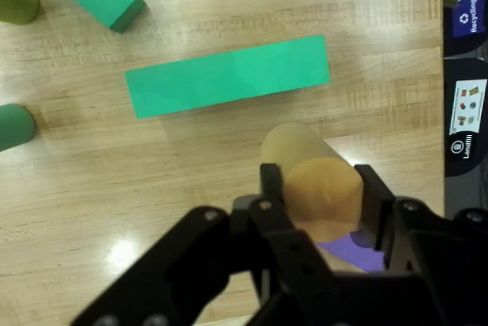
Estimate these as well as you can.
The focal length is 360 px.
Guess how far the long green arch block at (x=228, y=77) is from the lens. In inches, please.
10.6
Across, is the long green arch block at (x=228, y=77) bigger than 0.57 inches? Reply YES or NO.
YES
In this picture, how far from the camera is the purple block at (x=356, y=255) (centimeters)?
35.3
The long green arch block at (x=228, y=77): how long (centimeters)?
15.1
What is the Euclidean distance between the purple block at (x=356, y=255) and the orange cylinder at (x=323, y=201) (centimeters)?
23.1
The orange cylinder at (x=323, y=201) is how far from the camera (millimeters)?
150
